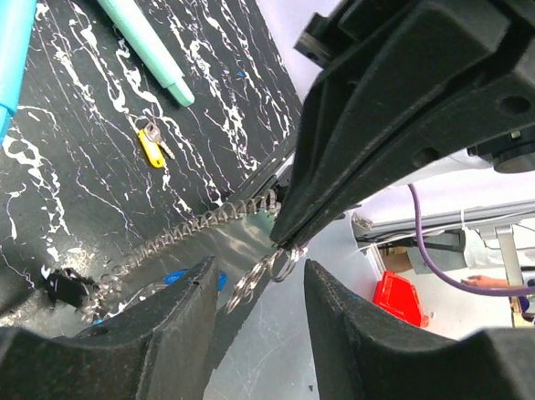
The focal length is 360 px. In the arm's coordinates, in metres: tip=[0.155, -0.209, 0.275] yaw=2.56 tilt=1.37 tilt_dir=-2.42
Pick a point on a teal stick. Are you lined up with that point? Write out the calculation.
Teal stick: at (126, 14)
Spot straight below the gripper: (15, 307)
Error right in the picture ≈ 0.022 m
Error up in the picture ≈ 0.325 m
Picture right, in the arm's axes = (cos(yaw), sin(yaw)) = (cos(2.56), sin(2.56)) = (-0.836, 0.549)
Picture up, in the arm's axes = (-sin(yaw), cos(yaw)) = (-0.549, -0.836)
Move = error right · picture right + error up · picture up = 0.022 · (-0.836, 0.549) + 0.325 · (-0.549, -0.836) = (-0.197, -0.260) m
New position = tip + move = (0.155, -0.209) + (-0.197, -0.260) = (-0.042, -0.469) m
Length of the move = √((-0.197)² + (-0.260)²) = 0.326 m
Lined up (within 0.02 m)? 0.326 ≥ 0.02, so no
